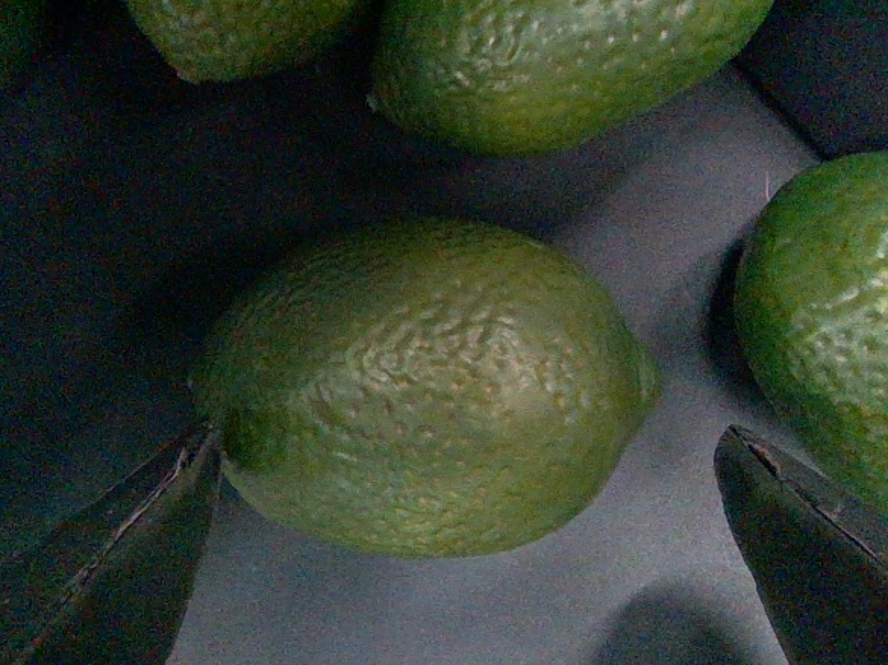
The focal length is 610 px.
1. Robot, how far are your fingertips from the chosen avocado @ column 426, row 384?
15mm
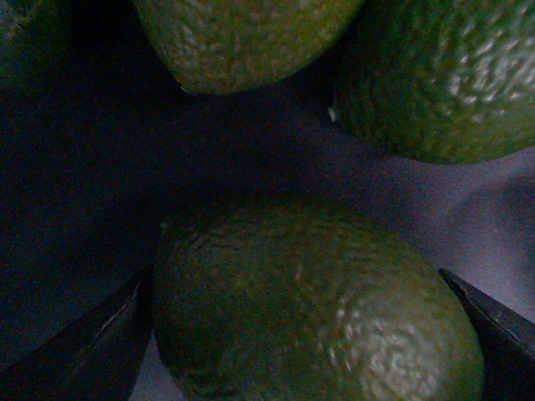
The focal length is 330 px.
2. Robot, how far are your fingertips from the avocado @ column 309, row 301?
39mm
